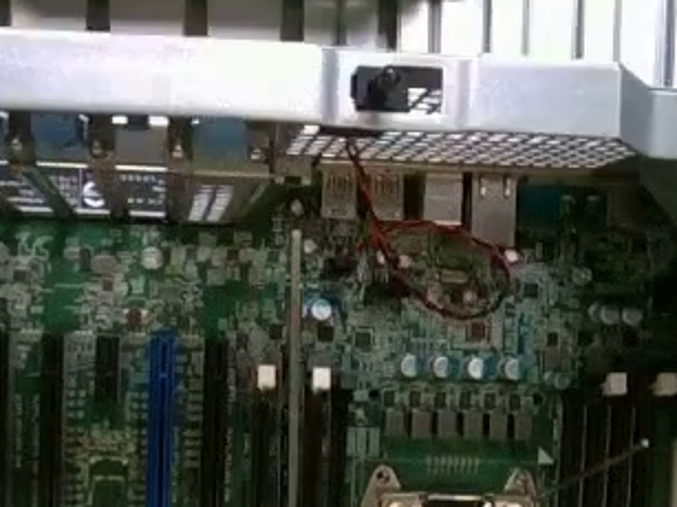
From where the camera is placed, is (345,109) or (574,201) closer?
(345,109)

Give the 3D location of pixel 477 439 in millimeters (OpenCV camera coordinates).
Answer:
(55, 75, 350)

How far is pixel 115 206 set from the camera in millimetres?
296

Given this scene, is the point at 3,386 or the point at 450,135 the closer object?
the point at 450,135

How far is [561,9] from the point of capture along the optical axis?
0.396 meters

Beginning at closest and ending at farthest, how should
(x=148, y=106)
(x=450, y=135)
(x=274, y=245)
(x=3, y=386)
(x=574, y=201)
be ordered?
(x=148, y=106), (x=450, y=135), (x=3, y=386), (x=274, y=245), (x=574, y=201)

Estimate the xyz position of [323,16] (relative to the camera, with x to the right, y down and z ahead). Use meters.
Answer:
(-0.008, -0.096, 0.375)

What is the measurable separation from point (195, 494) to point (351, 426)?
6.7cm

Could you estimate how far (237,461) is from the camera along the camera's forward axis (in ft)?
1.080

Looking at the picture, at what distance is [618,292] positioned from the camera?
1.207 ft

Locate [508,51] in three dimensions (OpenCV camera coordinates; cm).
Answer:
(6.9, -8.3, 38.9)

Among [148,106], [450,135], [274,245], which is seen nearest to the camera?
[148,106]

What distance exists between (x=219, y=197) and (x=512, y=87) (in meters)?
0.100

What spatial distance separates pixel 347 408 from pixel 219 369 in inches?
2.10

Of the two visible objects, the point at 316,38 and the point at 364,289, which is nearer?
the point at 364,289

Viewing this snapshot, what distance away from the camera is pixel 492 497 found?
347 millimetres

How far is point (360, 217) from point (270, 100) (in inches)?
6.22

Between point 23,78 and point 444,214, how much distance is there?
0.179 m

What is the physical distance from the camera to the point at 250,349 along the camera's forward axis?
336mm

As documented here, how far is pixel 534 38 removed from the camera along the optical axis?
0.392m

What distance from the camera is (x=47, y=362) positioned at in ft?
1.030

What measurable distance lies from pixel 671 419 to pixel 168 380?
203mm

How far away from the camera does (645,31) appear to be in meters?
0.403
